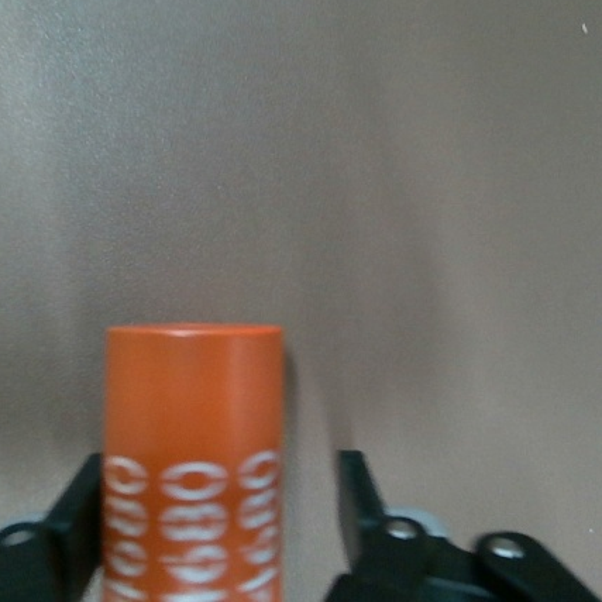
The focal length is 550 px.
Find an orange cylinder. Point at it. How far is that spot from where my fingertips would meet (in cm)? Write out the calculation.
Where the fingertips would meet: pixel (228, 476), depth ≈ 16.4 cm
Orange cylinder: pixel (193, 403), depth ≈ 11.6 cm
Ahead = object depth - fingertip depth = 11.6 - 16.4 = -4.8 cm
Right of the fingertips ≈ -0.4 cm
Down from the fingertips ≈ -3.4 cm
Distance = sqrt(ahead^2 + right^2 + down^2) = sqrt((-4.8)^2 + (-0.4)^2 + (-3.4)^2) = 5.9 cm
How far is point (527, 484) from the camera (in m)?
0.17
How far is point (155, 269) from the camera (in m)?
0.16
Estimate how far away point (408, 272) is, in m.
0.17
